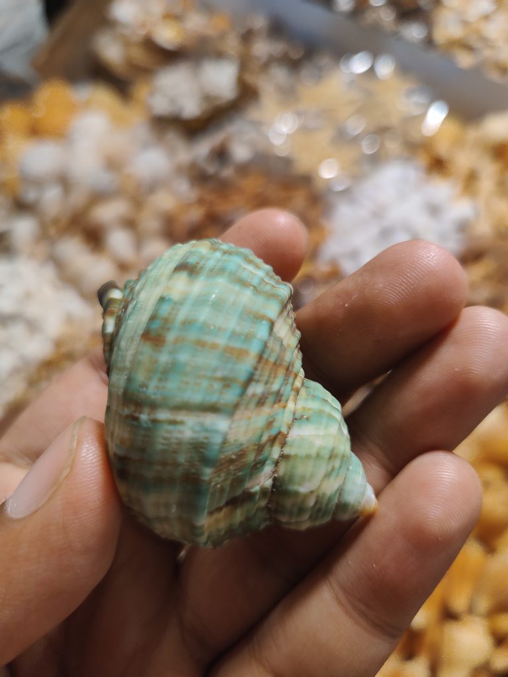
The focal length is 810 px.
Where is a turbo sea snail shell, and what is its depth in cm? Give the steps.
Pixel: (221, 402)
Endpoints: (153, 261), (280, 524)
Size in pixels = √((280 - 153)² + (524 - 261)²) = 292 px
Actual size ≈ 5.0 cm
Distance = focal length · actual size / size in pixels = 810 · 5.0 / 292 = 13.9 cm
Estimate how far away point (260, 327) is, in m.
0.139
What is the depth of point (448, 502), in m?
0.150
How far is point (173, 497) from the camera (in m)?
0.136
